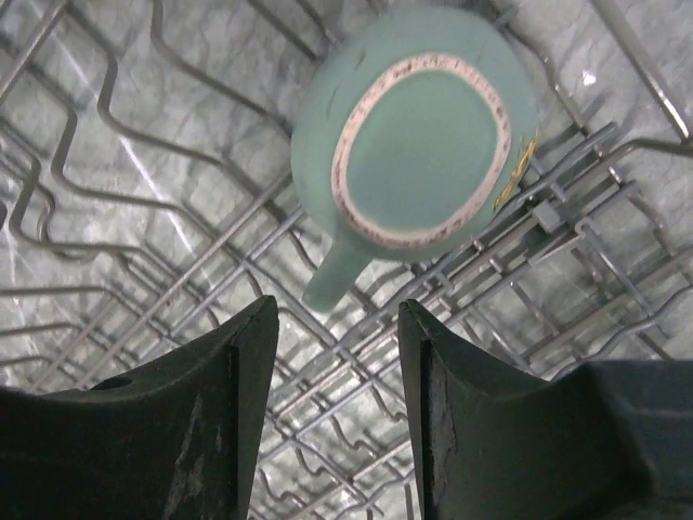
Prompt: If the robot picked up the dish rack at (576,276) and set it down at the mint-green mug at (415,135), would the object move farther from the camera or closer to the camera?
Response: closer

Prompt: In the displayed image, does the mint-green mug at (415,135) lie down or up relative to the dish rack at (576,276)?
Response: up

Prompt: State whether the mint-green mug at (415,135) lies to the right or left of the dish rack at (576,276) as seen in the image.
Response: left

